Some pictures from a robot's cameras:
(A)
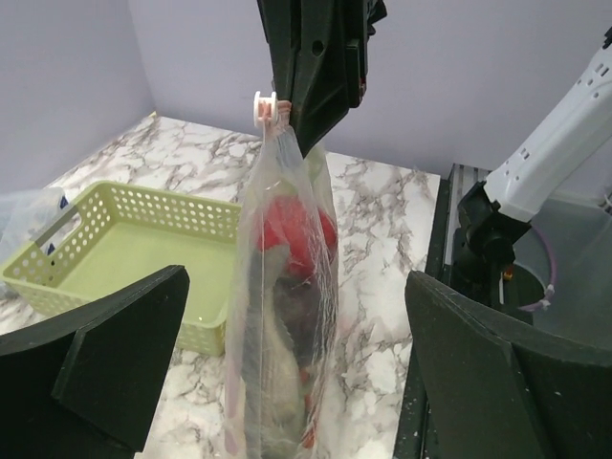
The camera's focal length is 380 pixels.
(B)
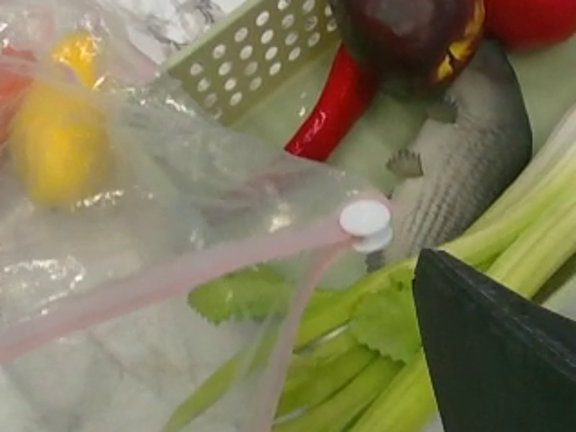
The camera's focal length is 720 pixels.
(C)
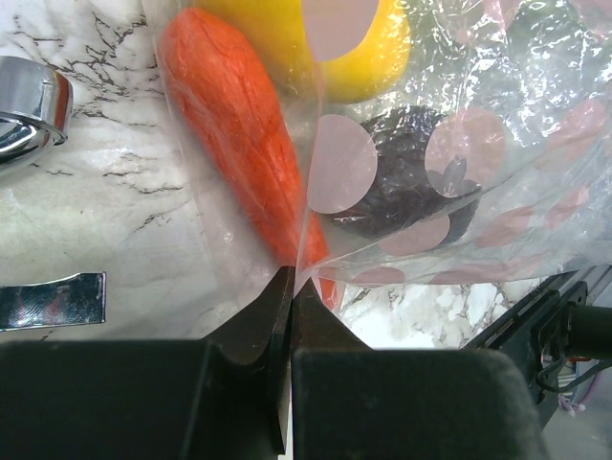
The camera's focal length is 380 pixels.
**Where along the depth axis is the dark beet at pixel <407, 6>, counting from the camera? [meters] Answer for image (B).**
~0.343 meters

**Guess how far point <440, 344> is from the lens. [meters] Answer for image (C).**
~0.285 meters

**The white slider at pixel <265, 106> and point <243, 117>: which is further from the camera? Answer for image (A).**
point <243, 117>

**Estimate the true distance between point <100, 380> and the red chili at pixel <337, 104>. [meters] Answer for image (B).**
~0.199 meters

